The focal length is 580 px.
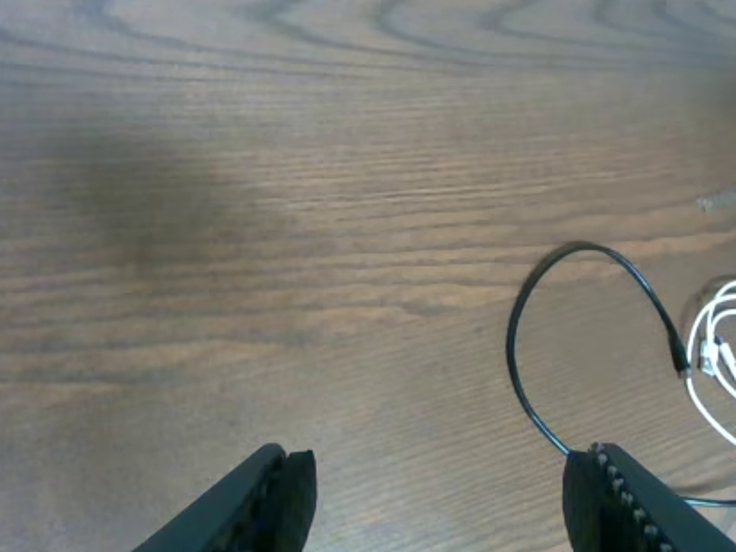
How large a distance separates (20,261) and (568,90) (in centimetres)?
42.9

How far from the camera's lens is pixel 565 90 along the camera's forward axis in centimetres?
49.7

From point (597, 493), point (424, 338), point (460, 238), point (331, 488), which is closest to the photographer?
point (597, 493)

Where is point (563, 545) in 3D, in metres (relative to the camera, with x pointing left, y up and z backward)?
(-0.122, -0.169, -0.350)

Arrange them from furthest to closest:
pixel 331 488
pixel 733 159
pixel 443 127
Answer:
pixel 733 159 > pixel 443 127 > pixel 331 488

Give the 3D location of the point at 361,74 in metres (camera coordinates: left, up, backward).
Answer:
(0.003, 0.153, -0.441)

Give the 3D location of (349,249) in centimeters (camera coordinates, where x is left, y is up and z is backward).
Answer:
(1.1, 1.8, -38.6)

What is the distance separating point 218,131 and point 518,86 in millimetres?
252

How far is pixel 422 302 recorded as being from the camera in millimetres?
385

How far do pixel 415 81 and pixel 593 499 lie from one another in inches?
16.23

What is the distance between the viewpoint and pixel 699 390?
0.42m

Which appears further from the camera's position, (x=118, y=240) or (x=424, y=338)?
(x=424, y=338)

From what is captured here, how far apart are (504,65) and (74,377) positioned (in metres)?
0.39

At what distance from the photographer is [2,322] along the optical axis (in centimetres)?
32.0

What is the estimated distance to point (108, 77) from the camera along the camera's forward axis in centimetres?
38.5

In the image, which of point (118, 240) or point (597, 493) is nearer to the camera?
point (597, 493)

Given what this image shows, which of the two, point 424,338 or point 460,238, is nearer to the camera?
point 424,338

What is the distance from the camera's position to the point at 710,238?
18.93 inches

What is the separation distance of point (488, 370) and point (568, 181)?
0.598 ft

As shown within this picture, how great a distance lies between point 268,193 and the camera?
38.5cm

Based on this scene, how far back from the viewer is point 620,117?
50.6 centimetres

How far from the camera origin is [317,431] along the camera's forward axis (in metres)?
0.34

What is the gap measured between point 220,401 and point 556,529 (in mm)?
219
